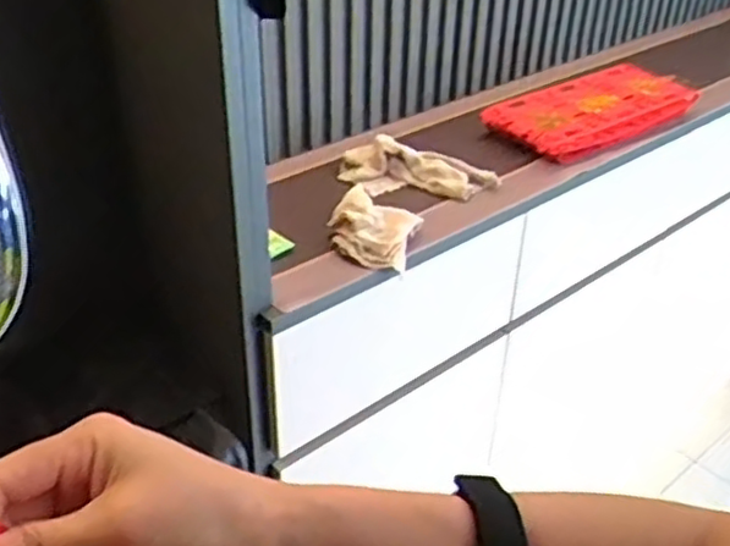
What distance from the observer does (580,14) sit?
5.063ft

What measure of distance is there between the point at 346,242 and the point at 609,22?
3.690 feet

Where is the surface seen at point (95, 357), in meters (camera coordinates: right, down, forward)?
(-0.325, 0.102, 0.978)

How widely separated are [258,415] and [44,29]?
46.5cm

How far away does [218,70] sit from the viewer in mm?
675

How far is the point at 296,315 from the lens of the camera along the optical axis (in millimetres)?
810

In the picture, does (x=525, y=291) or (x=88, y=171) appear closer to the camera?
(x=88, y=171)

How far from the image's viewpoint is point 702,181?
136.3 centimetres

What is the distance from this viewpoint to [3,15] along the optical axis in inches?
34.51

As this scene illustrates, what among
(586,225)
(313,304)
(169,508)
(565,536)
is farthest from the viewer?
(586,225)

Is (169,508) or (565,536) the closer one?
(169,508)

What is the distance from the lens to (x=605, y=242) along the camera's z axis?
1.199 metres

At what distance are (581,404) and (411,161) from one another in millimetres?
1190

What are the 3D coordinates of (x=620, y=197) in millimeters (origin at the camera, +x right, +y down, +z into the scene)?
(373, -111, 1181)

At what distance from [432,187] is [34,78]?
47.4 centimetres

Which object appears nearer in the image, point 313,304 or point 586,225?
point 313,304

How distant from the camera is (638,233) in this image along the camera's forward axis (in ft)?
4.102

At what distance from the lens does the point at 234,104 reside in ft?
2.250

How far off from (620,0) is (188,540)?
160.0 centimetres

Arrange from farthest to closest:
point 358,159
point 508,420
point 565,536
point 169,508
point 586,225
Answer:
point 508,420 > point 586,225 > point 358,159 > point 565,536 > point 169,508

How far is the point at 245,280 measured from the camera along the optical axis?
78.2 cm

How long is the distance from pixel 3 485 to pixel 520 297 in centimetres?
88.9

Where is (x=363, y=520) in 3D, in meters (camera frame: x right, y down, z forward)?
(-0.001, 0.106, 0.343)
